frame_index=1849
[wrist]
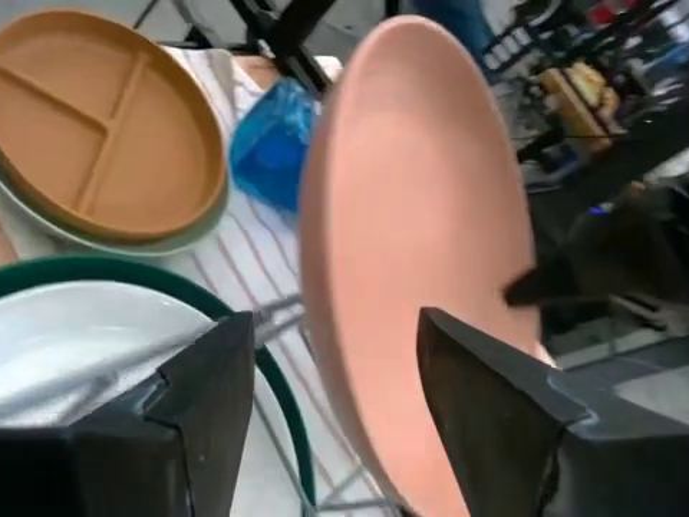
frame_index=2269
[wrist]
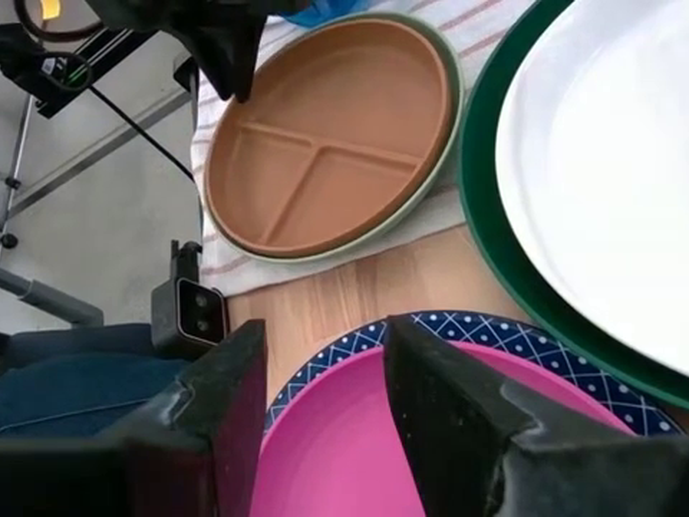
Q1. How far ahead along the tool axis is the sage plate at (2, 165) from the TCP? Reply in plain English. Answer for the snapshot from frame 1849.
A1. That'd be 19.3 cm.

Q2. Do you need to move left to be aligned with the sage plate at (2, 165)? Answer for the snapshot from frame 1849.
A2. Yes

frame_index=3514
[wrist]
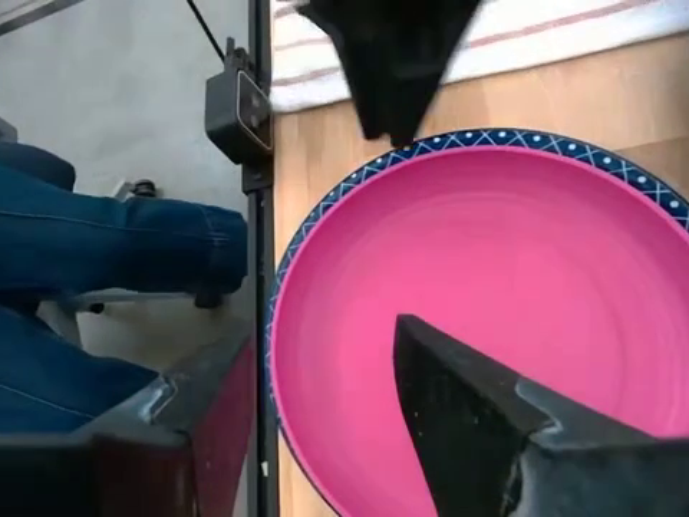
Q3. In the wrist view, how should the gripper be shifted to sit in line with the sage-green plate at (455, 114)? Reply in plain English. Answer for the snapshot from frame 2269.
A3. About 8.7 cm right and 3.8 cm up.

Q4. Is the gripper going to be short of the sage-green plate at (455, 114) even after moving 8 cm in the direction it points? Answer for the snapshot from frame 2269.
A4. Yes

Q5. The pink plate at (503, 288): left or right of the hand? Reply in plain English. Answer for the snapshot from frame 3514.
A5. Looks like right.

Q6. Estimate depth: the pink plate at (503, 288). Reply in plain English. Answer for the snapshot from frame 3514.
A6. Somewhere near 23.3 cm.

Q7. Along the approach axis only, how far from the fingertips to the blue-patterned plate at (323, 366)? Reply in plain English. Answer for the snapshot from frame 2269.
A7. 12.6 cm or so.

